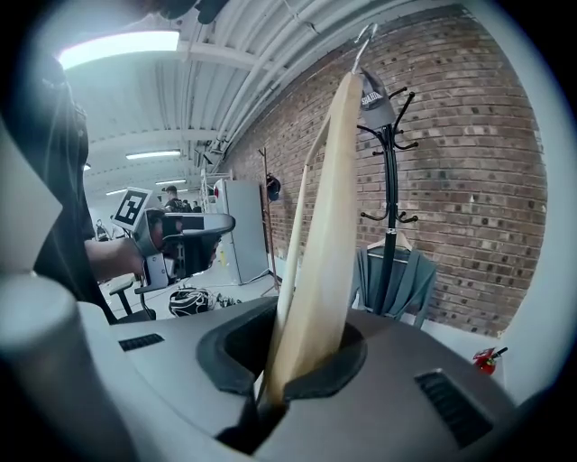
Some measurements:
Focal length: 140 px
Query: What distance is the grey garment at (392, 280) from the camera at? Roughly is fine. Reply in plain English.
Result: It's roughly 61 cm from the lens.
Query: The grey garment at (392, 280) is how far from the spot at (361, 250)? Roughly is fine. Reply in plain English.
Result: 25 cm
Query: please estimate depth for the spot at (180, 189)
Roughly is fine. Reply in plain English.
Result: The camera is 416 cm from the spot at (180, 189).
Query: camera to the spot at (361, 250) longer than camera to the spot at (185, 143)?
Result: No
